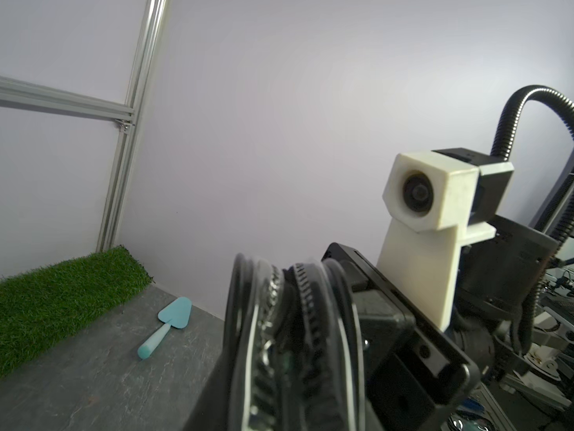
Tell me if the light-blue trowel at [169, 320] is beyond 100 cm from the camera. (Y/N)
N
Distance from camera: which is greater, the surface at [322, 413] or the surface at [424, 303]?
The surface at [424, 303]
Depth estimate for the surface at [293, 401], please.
About 7.0 cm
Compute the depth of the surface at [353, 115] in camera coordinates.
About 61.8 cm
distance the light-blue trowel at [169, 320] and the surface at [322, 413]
About 65.8 cm
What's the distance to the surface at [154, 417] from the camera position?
About 44.1 cm
